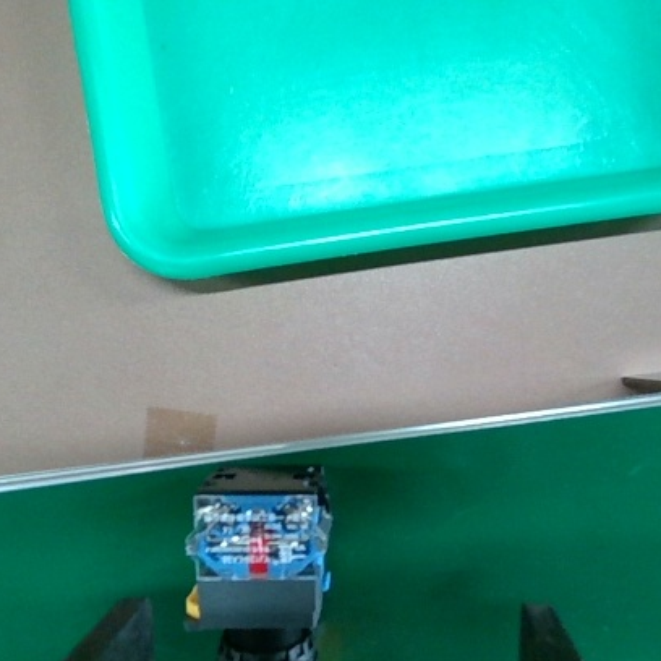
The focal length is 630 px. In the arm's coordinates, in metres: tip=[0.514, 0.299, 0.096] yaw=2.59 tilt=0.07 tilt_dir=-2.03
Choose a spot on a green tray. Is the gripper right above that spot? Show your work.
Green tray: at (428, 130)
Going straight down, the gripper lands at: (348, 577)
Gap right in the picture ≈ 0.031 m
Gap up in the picture ≈ 0.161 m
Picture right, in the arm's axes = (cos(yaw), sin(yaw)) = (cos(2.59), sin(2.59)) = (-0.852, 0.524)
Picture up, in the arm's axes = (-sin(yaw), cos(yaw)) = (-0.524, -0.852)
Move = gap right × picture right + gap up × picture up = 0.031 × (-0.852, 0.524) + 0.161 × (-0.524, -0.852) = (-0.111, -0.121) m
New position = tip + move = (0.514, 0.299) + (-0.111, -0.121) = (0.403, 0.178) m
Distance to move = √((-0.111)² + (-0.121)²) = 0.164 m
Lined up (within 0.02 m)? 0.164 ≥ 0.02, so no
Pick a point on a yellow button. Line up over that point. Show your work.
Yellow button: at (260, 609)
Going straight down, the gripper lands at: (348, 577)
Gap right in the picture ≈ -0.019 m
Gap up in the picture ≈ 0.007 m (as if seen from straight overhead; perspective puts the point's pixel below the landing spot)
Picture right, in the arm's axes = (cos(yaw), sin(yaw)) = (cos(2.59), sin(2.59)) = (-0.852, 0.524)
Picture up, in the arm's axes = (-sin(yaw), cos(yaw)) = (-0.524, -0.852)
Move = gap right × picture right + gap up × picture up = -0.019 × (-0.852, 0.524) + 0.007 × (-0.524, -0.852) = (0.013, -0.016) m
New position = tip + move = (0.514, 0.299) + (0.013, -0.016) = (0.527, 0.283) m
Distance to move = √(0.013² + (-0.016)²) = 0.021 m
Lined up already (within 0.02 m)? 0.021 ≥ 0.02, so no
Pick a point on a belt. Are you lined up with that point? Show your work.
Belt: at (640, 533)
Going straight down, the gripper lands at: (348, 577)
Gap right in the picture ≈ 0.092 m
Gap up in the picture ≈ 0.012 m
Picture right, in the arm's axes = (cos(yaw), sin(yaw)) = (cos(2.59), sin(2.59)) = (-0.852, 0.524)
Picture up, in the arm's axes = (-sin(yaw), cos(yaw)) = (-0.524, -0.852)
Move = gap right × picture right + gap up × picture up = 0.092 × (-0.852, 0.524) + 0.012 × (-0.524, -0.852) = (-0.085, 0.038) m
New position = tip + move = (0.514, 0.299) + (-0.085, 0.038) = (0.429, 0.337) m
Distance to move = √((-0.085)² + 0.038²) = 0.093 m
Lined up (within 0.02 m)? 0.093 ≥ 0.02, so no
